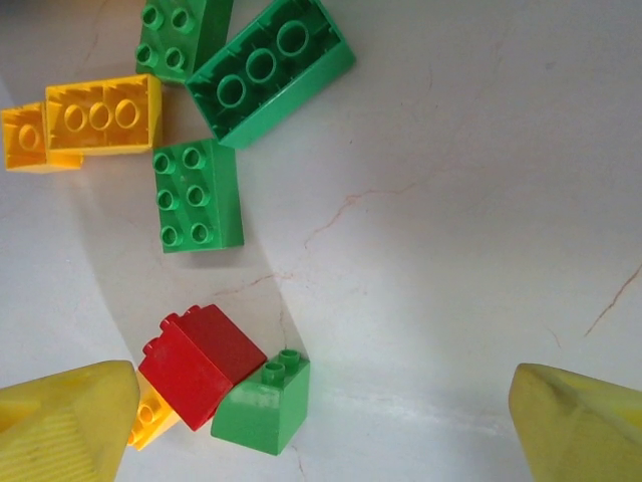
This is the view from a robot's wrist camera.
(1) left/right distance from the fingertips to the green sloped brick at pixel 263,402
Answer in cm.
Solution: The side-to-side move that centers the gripper on the green sloped brick at pixel 263,402 is 2.4 centimeters to the left.
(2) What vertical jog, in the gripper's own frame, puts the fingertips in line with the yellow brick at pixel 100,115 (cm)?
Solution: The end-effector-frame vertical offset from the gripper line to the yellow brick at pixel 100,115 comes out to 4.2 centimeters up.
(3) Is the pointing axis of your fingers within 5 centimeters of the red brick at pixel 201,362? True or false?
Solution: False
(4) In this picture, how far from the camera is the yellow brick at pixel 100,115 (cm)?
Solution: The camera's distance to the yellow brick at pixel 100,115 comes out to 18.5 centimeters.
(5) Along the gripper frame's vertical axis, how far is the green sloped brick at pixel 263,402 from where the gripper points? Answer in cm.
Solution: The TCP, moving up or down in the gripper's frame to center on the green sloped brick at pixel 263,402, needs to go 5.3 centimeters down.
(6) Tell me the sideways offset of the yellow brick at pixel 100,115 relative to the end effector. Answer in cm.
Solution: To be in line with the yellow brick at pixel 100,115, the fingertips should slide 10.6 centimeters to the left.
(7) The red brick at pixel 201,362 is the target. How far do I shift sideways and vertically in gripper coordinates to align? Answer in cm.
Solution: To line the gripper up with the red brick at pixel 201,362 in its own frame, it should move 5.1 centimeters to the left and 4.5 centimeters down.
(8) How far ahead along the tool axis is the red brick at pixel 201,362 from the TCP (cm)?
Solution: Projected onto the approach axis, the distance from the fingertips to the red brick at pixel 201,362 comes to 5.3 centimeters.
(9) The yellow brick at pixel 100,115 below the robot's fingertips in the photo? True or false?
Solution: False.
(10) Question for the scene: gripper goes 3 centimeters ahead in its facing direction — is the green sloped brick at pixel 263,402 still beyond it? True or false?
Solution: True
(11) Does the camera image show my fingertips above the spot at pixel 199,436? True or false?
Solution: True.
